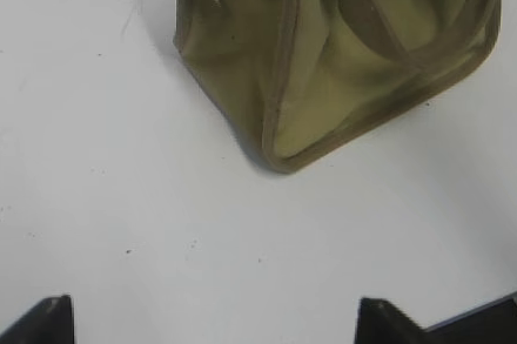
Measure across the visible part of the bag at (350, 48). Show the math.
Real span ≈ 24.5 cm
Endpoints: (175, 48), (492, 48)
Span in the image = 492 - 175 = 317 px
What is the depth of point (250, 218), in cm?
39.1
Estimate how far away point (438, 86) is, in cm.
44.4
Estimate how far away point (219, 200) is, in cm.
39.8
